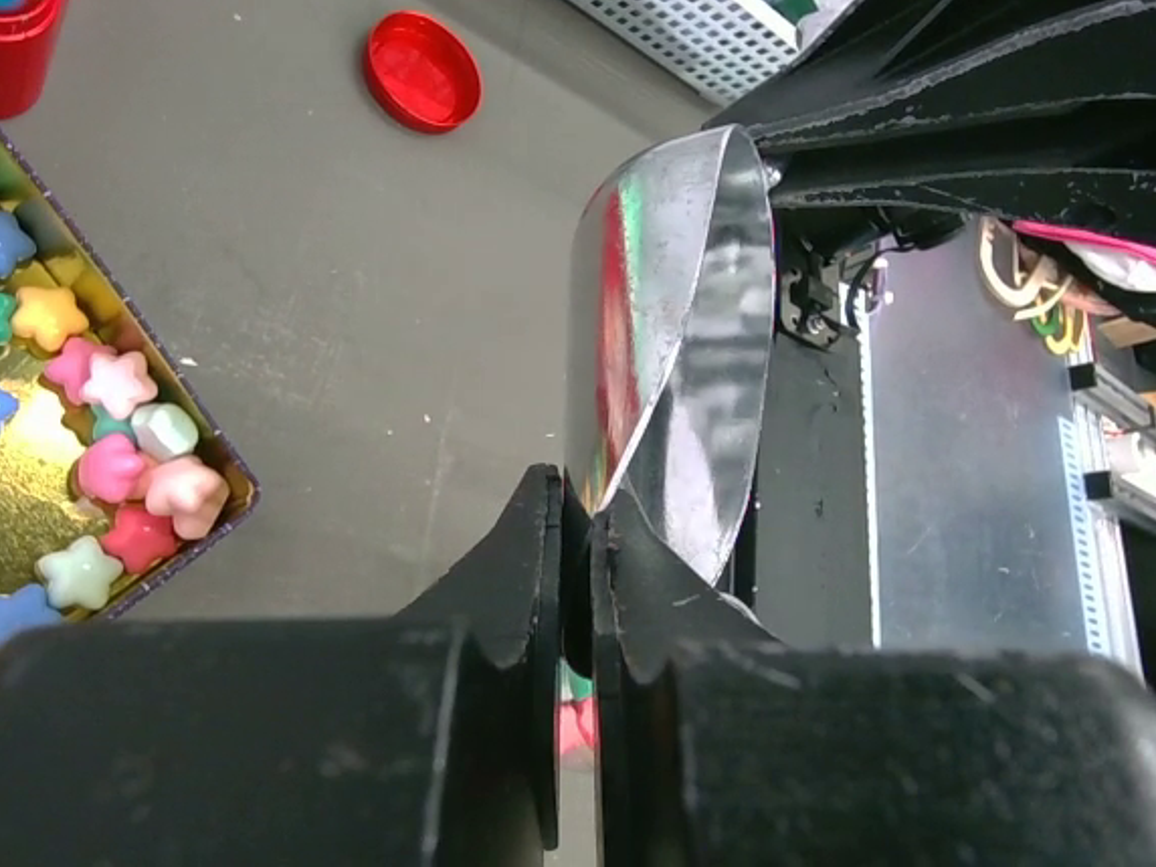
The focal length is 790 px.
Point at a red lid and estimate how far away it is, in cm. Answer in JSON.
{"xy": [421, 69], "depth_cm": 42.3}
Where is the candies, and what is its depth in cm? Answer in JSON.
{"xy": [71, 366], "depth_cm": 27.2}
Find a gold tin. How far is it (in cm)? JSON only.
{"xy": [219, 506], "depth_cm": 27.6}
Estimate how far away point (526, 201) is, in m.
0.447
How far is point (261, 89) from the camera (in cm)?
36.4
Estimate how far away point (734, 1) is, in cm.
46.3
